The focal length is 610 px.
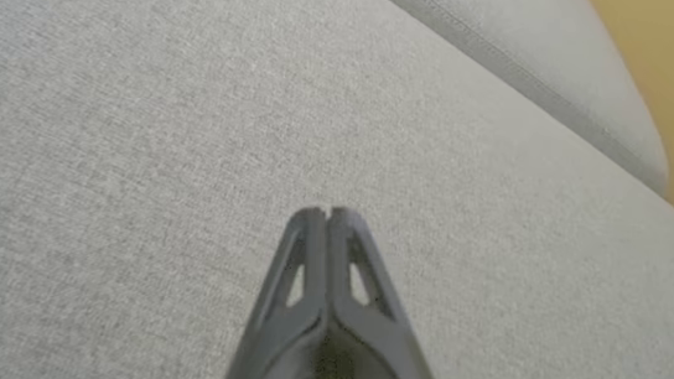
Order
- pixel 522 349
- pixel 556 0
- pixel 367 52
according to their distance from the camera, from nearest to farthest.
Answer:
pixel 522 349
pixel 367 52
pixel 556 0

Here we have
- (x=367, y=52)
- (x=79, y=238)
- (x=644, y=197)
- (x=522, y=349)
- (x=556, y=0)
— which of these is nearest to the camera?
(x=79, y=238)

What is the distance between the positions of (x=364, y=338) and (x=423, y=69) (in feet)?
1.069

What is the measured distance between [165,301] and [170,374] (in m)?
0.022

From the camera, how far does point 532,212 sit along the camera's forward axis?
343 millimetres

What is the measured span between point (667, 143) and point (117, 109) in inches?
36.42

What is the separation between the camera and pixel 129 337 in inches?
6.62

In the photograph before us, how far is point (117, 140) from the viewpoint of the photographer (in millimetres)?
201

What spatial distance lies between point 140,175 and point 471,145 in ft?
0.690

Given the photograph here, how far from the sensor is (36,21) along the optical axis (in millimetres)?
209

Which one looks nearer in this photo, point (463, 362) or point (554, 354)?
point (463, 362)

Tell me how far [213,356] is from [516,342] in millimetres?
143

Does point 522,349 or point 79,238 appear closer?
point 79,238

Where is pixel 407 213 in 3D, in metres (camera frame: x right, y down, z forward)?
(0.031, 0.011, 0.271)

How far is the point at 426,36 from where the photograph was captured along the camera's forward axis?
1.433 feet

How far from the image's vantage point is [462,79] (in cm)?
41.7

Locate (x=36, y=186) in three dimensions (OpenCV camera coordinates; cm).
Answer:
(-8.8, -0.1, 17.5)

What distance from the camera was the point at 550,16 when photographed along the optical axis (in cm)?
78.8

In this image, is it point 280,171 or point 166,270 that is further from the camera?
point 280,171

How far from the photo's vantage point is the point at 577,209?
0.385m

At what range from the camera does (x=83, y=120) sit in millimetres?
197

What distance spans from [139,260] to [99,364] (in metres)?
0.034

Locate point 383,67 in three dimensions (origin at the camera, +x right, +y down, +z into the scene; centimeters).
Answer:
(2.6, -7.0, 34.6)
